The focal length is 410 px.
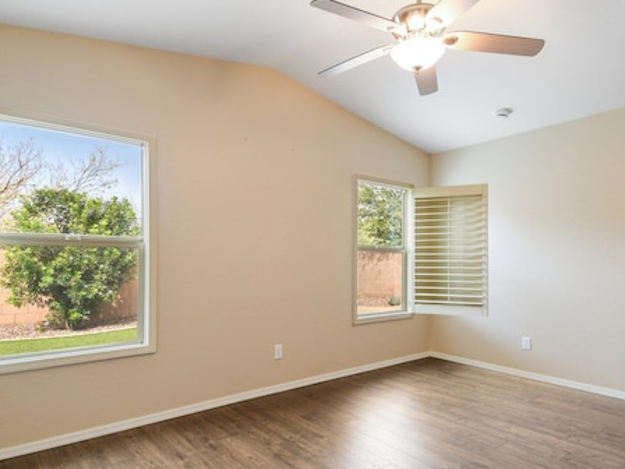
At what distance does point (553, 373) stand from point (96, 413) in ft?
13.0

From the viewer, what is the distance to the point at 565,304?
3700 millimetres

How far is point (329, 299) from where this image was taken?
4.14 metres

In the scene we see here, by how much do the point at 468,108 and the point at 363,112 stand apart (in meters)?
1.07

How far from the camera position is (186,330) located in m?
3.35

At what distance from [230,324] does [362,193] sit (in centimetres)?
201

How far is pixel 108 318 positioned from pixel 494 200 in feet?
12.5

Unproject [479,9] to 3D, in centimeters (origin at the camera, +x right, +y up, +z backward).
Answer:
(104, 140, -253)

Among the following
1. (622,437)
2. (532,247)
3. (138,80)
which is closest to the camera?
(622,437)

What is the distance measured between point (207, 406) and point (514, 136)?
13.0ft

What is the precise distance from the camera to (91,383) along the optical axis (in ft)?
9.80

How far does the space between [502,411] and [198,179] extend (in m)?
3.10

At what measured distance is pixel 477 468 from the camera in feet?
7.40

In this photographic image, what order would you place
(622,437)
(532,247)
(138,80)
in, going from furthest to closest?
(532,247) > (138,80) > (622,437)

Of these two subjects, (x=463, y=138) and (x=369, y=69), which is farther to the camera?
(x=463, y=138)

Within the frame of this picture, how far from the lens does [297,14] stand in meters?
2.84

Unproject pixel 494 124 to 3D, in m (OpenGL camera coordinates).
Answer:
(1.86, 1.11, -4.05)

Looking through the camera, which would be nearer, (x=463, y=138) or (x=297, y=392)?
(x=297, y=392)

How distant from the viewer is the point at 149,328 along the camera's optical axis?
320 centimetres

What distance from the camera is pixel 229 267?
3567 mm

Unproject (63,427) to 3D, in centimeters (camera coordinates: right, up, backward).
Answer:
(-164, -130, -287)

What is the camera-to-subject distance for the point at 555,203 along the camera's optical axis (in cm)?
383
